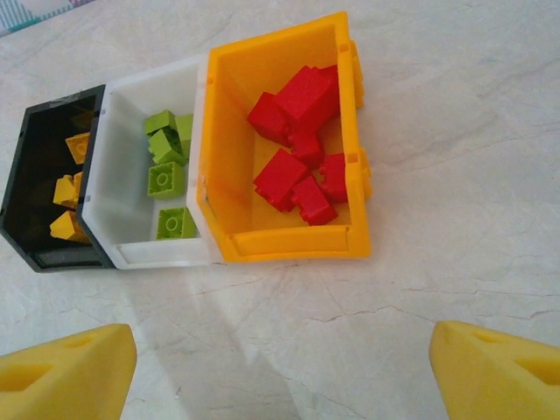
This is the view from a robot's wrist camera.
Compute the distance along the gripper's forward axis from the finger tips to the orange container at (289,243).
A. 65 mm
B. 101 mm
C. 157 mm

C

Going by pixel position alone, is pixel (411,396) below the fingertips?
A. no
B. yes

B

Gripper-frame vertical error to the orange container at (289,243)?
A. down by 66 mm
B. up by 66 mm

A

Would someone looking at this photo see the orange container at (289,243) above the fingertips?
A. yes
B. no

A

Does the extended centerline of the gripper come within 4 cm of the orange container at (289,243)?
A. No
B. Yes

A

